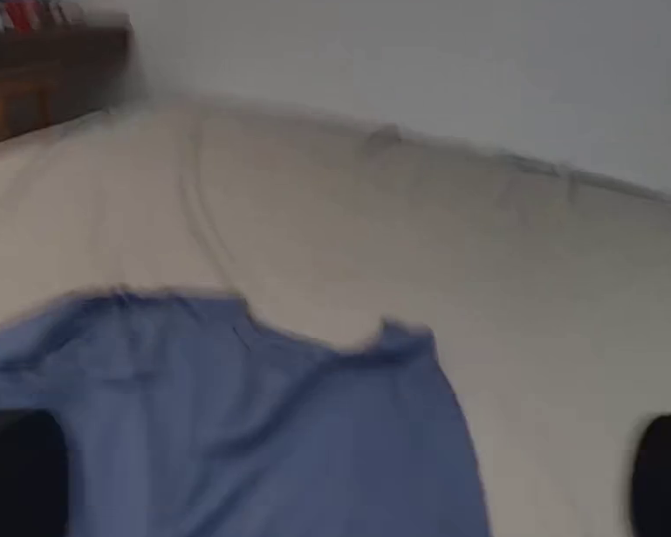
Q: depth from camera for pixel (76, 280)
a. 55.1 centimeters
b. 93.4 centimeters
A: a.
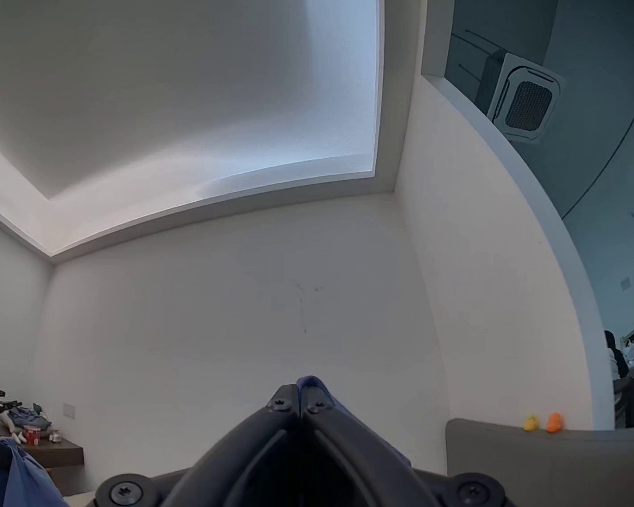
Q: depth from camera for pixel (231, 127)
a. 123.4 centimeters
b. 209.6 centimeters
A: a.
